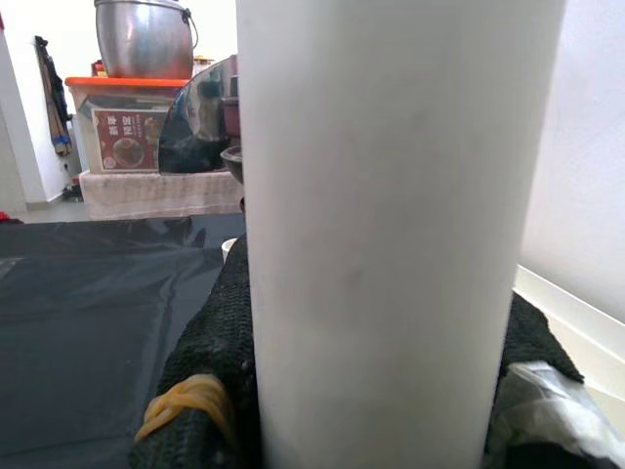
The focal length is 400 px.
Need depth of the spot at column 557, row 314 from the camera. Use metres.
0.407m.
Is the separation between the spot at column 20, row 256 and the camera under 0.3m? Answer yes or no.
No.
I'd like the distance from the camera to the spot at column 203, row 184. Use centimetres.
123.5cm.
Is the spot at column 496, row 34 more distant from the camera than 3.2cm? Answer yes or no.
Yes.
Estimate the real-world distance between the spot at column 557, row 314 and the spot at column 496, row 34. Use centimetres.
44.3cm.
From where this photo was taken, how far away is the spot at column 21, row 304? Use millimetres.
472mm.
